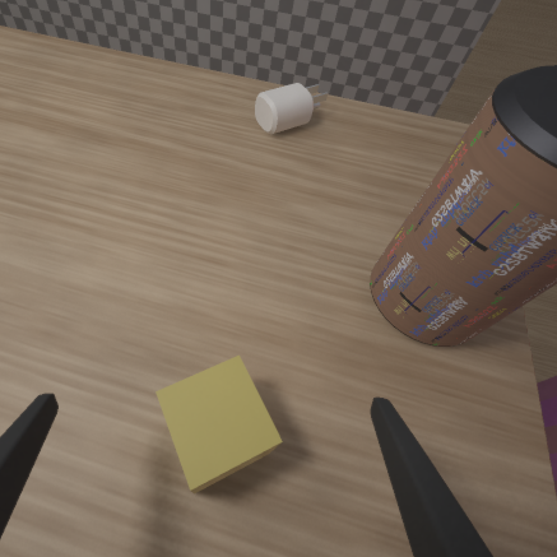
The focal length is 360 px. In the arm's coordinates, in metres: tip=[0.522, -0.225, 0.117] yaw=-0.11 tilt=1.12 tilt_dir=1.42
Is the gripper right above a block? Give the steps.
Block: pixel (217, 422)
Going straight down, the gripper lands at: (211, 421)
Gap right in the picture ≈ 0.003 m
Gap up in the picture ≈ -0.001 m
Picture right, in the arm's axes = (cos(yaw), sin(yaw)) = (cos(-0.11), sin(-0.11)) = (0.994, -0.110)
Picture up, in the arm's axes = (-sin(yaw), cos(yaw)) = (0.110, 0.994)
Move = gap right × picture right + gap up × picture up = 0.003 × (0.994, -0.110) + (-0.001) × (0.110, 0.994) = (0.003, -0.001) m
Target = tip + move = (0.522, -0.225) + (0.003, -0.001) = (0.525, -0.226) m
Length of the move = √(0.003² + (-0.001)²) = 0.003 m
Lined up (within 0.02 m)? 0.003 < 0.02, so yes
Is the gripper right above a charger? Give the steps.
Charger: pixel (287, 106)
Going straight down, the gripper lands at: (211, 421)
Gap right in the picture ≈ 0.048 m
Gap up in the picture ≈ 0.230 m
Picture right, in the arm's axes = (cos(yaw), sin(yaw)) = (cos(-0.11), sin(-0.11)) = (0.994, -0.110)
Picture up, in the arm's axes = (-sin(yaw), cos(yaw)) = (0.110, 0.994)
Move = gap right × picture right + gap up × picture up = 0.048 × (0.994, -0.110) + 0.230 × (0.110, 0.994) = (0.073, 0.223) m
Target = tip + move = (0.522, -0.225) + (0.073, 0.223) = (0.595, -0.002) m
Length of the move = √(0.073² + 0.223²) = 0.235 m
Lined up (within 0.02 m)? 0.235 ≥ 0.02, so no
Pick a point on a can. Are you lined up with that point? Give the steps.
Can: pixel (515, 204)
Going straight down, the gripper lands at: (211, 421)
Gap right in the picture ≈ 0.099 m
Gap up in the picture ≈ 0.059 m
Picture right, in the arm's axes = (cos(yaw), sin(yaw)) = (cos(-0.11), sin(-0.11)) = (0.994, -0.110)
Picture up, in the arm's axes = (-sin(yaw), cos(yaw)) = (0.110, 0.994)
Move = gap right × picture right + gap up × picture up = 0.099 × (0.994, -0.110) + 0.059 × (0.110, 0.994) = (0.105, 0.048) m
Target = tip + move = (0.522, -0.225) + (0.105, 0.048) = (0.627, -0.177) m
Length of the move = √(0.105² + 0.048²) = 0.115 m
Lined up (within 0.02 m)? 0.115 ≥ 0.02, so no
